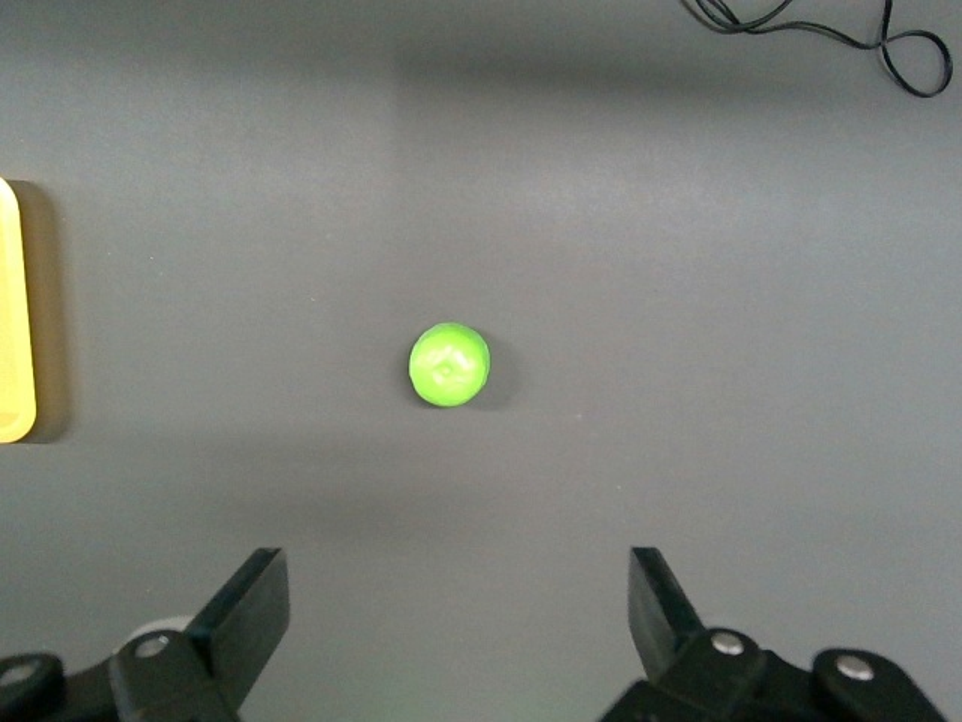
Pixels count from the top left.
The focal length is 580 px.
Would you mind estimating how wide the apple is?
75 millimeters
